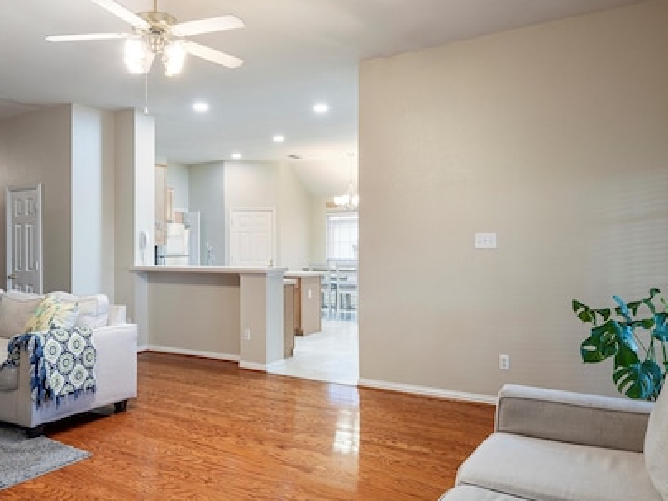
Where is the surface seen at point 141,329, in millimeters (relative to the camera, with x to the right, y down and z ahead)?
(-2327, 956, 6495)

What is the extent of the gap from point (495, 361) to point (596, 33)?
2.44 metres

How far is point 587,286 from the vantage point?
165 inches

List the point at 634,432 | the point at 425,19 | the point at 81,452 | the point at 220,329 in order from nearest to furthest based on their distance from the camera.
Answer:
the point at 634,432 → the point at 81,452 → the point at 425,19 → the point at 220,329

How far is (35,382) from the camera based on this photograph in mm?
3257

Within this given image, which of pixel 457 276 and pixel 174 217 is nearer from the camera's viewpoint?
pixel 457 276

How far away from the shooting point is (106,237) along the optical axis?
6351 millimetres

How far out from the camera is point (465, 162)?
459 centimetres

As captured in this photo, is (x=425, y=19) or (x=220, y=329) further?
(x=220, y=329)

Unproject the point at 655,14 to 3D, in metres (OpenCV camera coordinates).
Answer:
(2.08, -1.54, 4.02)

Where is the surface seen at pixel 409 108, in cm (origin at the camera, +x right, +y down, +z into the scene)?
(60, -116, 478)

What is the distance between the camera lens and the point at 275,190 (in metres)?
10.4

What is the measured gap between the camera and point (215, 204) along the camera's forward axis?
33.7ft

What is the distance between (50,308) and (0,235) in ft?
12.1

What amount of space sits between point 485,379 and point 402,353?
0.69m

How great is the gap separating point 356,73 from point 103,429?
3703 mm

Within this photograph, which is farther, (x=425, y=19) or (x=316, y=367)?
(x=316, y=367)

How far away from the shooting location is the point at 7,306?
4.41 m

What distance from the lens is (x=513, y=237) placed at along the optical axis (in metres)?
4.43

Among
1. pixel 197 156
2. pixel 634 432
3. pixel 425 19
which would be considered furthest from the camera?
pixel 197 156

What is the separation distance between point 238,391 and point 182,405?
0.62 metres

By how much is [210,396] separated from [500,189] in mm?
2821

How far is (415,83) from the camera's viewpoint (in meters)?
4.76
